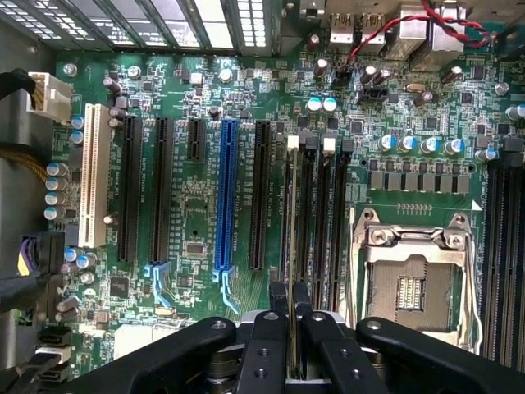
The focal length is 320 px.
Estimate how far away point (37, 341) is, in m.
0.20
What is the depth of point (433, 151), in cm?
19.1
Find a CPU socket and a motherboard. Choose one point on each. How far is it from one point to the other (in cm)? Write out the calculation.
CPU socket: pixel (408, 279), depth: about 19.6 cm
Motherboard: pixel (198, 222), depth: about 20.3 cm
Difference across the image: about 13.4 cm
Depth difference = 20.3 - 19.6 = 0.7 cm
Total distance = sqrt(difference across the image^2 + depth difference^2) = sqrt(13.4^2 + 0.7^2) = 13.4 cm
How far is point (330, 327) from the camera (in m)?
0.11
